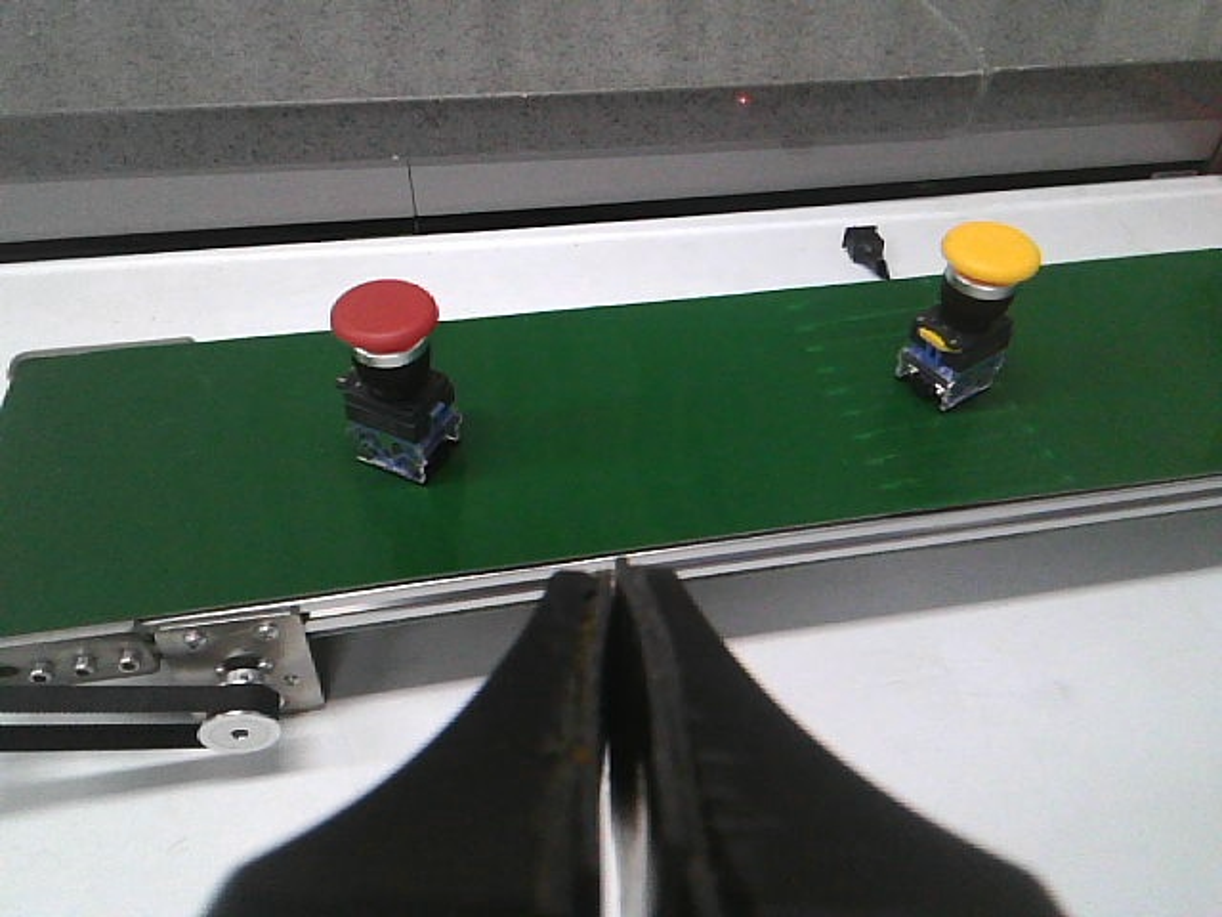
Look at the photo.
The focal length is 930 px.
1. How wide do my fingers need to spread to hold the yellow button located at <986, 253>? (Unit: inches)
approximately 1.4 in
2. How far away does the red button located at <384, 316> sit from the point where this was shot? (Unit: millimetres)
approximately 329 mm
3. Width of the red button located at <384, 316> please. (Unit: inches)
approximately 1.4 in
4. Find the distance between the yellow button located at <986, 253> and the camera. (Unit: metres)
approximately 0.372 m
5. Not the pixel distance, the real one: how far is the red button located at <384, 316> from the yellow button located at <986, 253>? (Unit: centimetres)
approximately 23.3 cm
